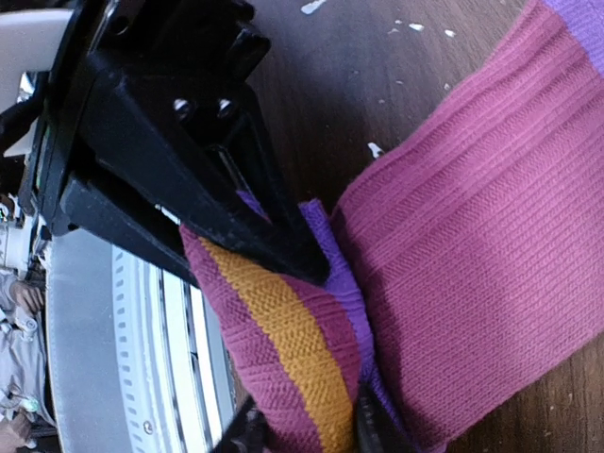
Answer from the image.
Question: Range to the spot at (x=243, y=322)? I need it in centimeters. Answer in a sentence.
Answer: The distance from the camera to the spot at (x=243, y=322) is 7.3 cm.

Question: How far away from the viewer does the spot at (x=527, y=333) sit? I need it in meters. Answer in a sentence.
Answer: Measured from the camera, the spot at (x=527, y=333) is 0.067 m away.

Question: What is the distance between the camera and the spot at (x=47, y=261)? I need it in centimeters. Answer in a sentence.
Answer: The distance between the lens and the spot at (x=47, y=261) is 47.5 cm.

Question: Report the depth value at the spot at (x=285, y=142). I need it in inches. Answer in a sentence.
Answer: The camera sees the spot at (x=285, y=142) at a depth of 5.5 in.

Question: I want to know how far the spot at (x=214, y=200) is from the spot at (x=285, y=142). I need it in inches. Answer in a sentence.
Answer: The Euclidean distance from the spot at (x=214, y=200) to the spot at (x=285, y=142) measures 2.9 in.

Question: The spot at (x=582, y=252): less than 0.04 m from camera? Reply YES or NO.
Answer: NO.

